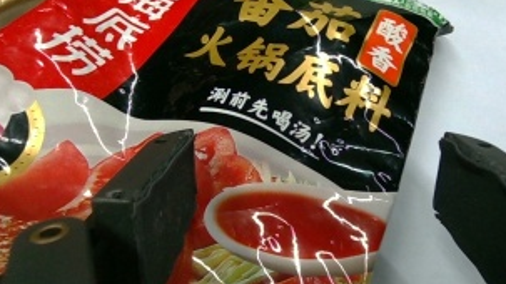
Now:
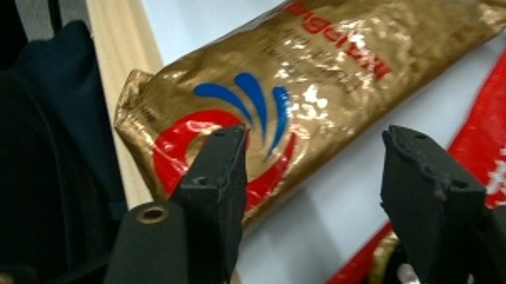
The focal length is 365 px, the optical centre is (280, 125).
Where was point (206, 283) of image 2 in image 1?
on the gripper
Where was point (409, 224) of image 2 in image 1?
on the gripper
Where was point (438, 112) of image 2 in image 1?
hidden
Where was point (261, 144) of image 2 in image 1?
out of view
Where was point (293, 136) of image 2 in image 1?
out of view
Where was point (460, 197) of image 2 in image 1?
on the gripper
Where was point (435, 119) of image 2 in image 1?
hidden
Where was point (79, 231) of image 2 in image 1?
out of view
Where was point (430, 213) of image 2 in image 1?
on the gripper
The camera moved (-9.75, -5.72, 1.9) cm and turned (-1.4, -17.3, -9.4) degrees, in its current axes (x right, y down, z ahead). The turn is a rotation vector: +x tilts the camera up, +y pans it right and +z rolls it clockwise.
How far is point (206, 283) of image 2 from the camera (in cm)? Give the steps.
Match in image 1: it moves with the camera, so can't triangulate
Depth ≈ 7.2 cm
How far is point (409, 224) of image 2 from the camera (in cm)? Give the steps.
Match in image 1: it moves with the camera, so can't triangulate
Depth ≈ 7.9 cm
